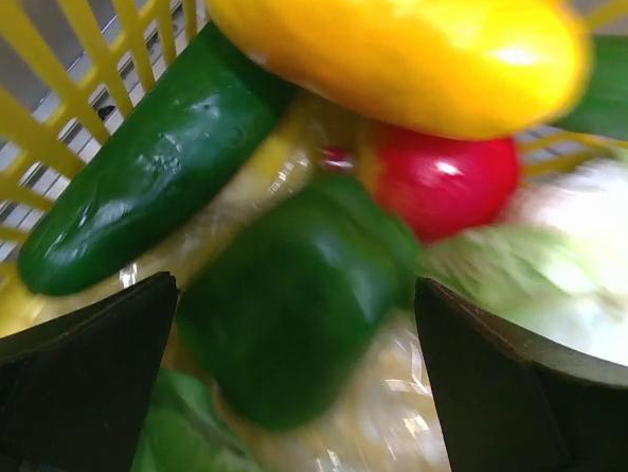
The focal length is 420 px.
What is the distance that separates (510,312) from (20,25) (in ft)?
0.497

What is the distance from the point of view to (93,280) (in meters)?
0.144

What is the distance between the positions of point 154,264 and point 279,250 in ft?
0.204

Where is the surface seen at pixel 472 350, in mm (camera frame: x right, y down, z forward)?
(37, 26, 96)

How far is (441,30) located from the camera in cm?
10.2

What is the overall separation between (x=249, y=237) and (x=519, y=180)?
10.2 centimetres

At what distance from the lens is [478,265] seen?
0.141 metres

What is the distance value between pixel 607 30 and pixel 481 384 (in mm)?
139

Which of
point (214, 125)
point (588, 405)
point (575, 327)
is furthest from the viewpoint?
point (214, 125)

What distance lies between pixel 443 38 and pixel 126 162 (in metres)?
0.107

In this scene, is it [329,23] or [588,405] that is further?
[329,23]

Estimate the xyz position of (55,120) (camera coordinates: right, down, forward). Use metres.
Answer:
(-0.076, -0.034, 0.120)

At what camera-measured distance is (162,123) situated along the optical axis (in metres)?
0.145

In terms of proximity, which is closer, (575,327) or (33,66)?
(33,66)

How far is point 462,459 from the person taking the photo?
10.2 cm

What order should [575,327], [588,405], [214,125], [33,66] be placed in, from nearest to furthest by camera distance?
1. [588,405]
2. [33,66]
3. [575,327]
4. [214,125]

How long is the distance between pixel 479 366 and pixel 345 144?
0.364 ft

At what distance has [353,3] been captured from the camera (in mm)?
101

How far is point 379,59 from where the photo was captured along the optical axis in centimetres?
10.8

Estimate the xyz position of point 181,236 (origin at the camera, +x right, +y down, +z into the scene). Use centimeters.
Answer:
(-5.4, 0.0, 16.7)

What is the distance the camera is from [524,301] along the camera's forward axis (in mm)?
131

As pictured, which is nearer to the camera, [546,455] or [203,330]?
[546,455]

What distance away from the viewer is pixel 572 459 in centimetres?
6.2
